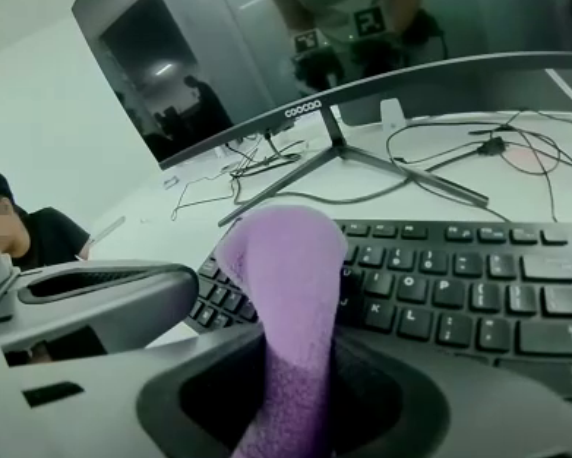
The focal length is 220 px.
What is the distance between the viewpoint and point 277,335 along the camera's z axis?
89mm

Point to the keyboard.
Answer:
[524,296]

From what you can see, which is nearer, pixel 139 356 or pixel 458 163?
pixel 139 356

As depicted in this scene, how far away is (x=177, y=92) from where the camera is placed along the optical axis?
10.20 inches

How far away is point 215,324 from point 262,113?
228mm

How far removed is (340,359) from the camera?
0.259 ft

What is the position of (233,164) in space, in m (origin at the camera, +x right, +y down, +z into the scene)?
(-0.153, -0.184, 0.613)

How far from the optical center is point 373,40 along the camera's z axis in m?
0.151

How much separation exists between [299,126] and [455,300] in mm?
646

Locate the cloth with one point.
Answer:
(287, 354)

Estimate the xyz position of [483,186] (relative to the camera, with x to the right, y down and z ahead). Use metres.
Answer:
(0.187, -0.038, 0.164)

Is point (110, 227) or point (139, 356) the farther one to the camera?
point (110, 227)

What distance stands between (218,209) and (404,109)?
0.380m

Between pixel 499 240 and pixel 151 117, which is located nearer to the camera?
pixel 499 240

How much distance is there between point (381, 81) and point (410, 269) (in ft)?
0.566

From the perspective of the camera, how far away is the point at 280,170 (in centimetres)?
41.7

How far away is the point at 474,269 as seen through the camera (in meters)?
0.095

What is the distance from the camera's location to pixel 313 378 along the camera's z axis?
0.261ft

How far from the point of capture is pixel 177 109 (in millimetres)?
278
